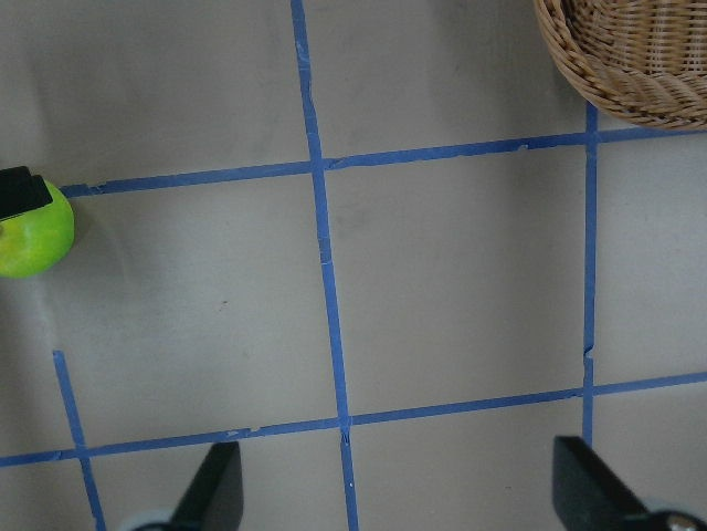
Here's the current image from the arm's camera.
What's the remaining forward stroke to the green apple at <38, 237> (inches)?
9in in the pointing direction.

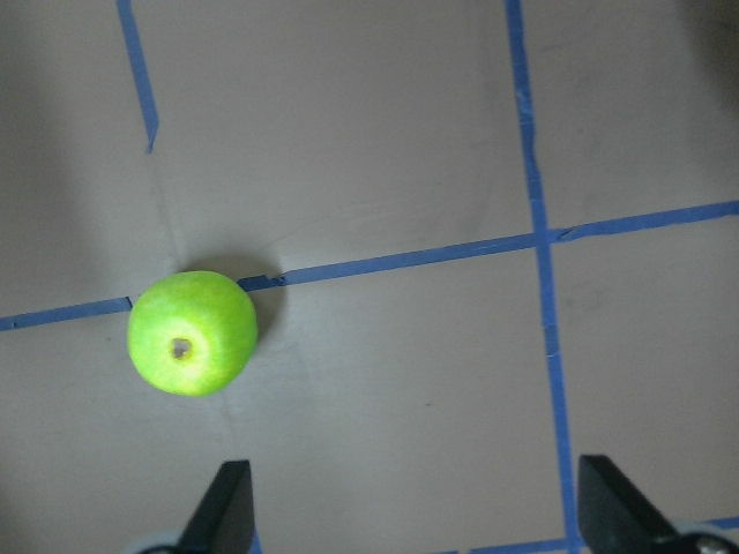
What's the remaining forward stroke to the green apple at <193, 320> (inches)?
6in in the pointing direction.

